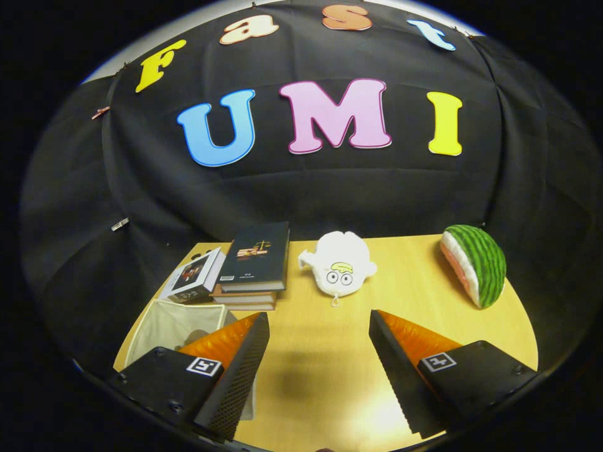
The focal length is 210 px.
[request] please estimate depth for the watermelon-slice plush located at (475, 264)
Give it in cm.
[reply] 32.8 cm
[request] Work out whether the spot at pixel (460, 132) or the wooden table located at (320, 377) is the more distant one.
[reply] the spot at pixel (460, 132)
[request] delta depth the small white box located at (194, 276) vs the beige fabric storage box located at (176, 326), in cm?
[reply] 16.4 cm
